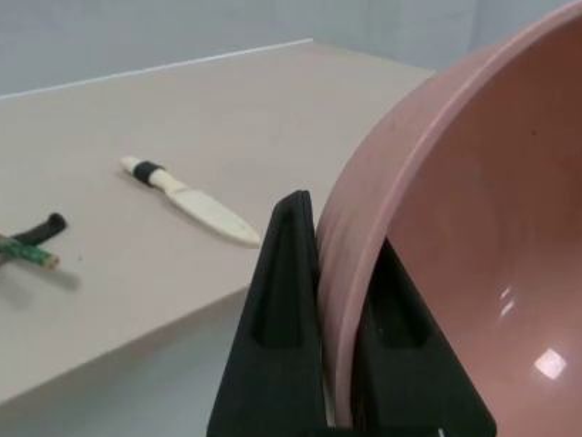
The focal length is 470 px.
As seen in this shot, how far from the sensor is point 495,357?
156 millimetres

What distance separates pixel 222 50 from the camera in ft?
2.84

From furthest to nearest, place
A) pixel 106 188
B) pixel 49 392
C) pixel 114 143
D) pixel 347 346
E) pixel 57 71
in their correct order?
pixel 57 71
pixel 114 143
pixel 106 188
pixel 49 392
pixel 347 346

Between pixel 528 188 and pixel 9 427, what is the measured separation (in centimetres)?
27.3

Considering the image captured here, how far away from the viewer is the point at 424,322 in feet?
0.25

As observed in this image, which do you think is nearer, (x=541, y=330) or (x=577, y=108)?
(x=577, y=108)

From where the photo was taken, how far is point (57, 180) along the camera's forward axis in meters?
0.46

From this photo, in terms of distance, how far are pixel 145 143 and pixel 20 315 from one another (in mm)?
304

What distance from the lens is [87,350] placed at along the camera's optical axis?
10.32 inches

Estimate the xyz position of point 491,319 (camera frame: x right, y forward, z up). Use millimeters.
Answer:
(69, 159, -35)

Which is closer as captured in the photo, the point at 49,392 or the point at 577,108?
the point at 577,108

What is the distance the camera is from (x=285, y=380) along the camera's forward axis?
0.227ft

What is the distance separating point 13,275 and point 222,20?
0.65 metres

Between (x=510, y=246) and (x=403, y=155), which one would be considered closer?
(x=403, y=155)

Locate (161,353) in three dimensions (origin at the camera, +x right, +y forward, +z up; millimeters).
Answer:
(-82, 290, -86)

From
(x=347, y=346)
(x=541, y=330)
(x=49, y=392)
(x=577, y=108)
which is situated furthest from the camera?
(x=49, y=392)

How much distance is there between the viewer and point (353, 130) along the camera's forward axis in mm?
600

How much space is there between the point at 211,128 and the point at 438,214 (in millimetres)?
492

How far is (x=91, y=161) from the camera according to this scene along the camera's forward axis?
504 millimetres

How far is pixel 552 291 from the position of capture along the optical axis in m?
0.16

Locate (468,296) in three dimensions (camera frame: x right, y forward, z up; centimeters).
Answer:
(6.0, 15.6, -2.7)

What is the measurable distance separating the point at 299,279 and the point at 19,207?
1.337ft

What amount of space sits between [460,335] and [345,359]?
0.10 m
